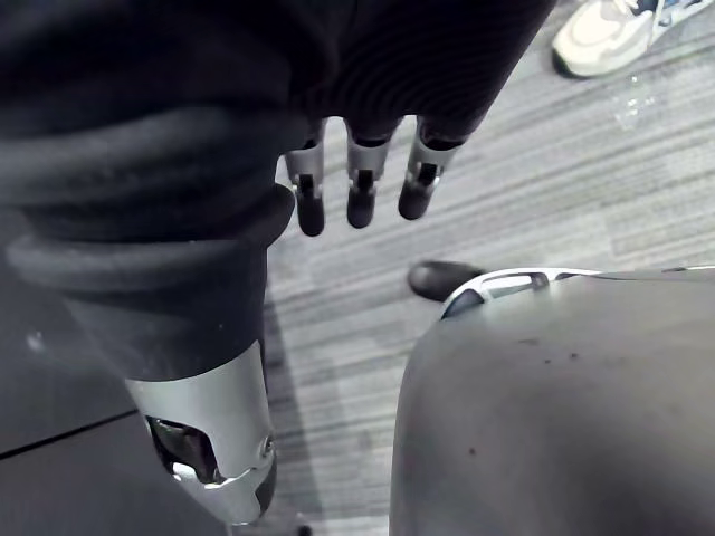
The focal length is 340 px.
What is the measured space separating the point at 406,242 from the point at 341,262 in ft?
0.413

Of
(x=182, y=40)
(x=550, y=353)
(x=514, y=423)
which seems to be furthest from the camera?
(x=550, y=353)

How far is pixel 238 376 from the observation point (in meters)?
0.076

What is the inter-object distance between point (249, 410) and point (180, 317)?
3.4 cm

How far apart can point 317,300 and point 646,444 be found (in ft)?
1.916

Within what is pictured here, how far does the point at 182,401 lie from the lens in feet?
0.231

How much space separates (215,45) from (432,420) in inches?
4.87

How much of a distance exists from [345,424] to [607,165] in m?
0.607

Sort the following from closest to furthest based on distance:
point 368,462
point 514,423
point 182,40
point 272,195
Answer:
1. point 182,40
2. point 272,195
3. point 514,423
4. point 368,462

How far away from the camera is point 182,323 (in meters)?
0.062

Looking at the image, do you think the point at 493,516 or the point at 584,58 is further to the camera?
the point at 584,58

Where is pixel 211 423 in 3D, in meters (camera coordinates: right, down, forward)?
(-0.031, 0.032, 0.076)

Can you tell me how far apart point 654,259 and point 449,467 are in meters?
0.569

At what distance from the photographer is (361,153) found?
0.133 m

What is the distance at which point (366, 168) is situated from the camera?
141 mm

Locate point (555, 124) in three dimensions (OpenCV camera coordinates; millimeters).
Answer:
(329, -249, 537)

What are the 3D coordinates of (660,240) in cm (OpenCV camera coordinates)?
(45.3, -5.8, 48.7)

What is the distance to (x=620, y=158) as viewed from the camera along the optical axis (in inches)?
20.00

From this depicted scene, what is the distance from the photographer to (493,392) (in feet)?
0.378

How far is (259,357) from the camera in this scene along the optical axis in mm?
82

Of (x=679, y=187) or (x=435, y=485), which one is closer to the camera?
(x=435, y=485)

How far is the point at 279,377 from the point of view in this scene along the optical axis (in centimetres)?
66.7

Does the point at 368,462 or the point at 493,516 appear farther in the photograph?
the point at 368,462
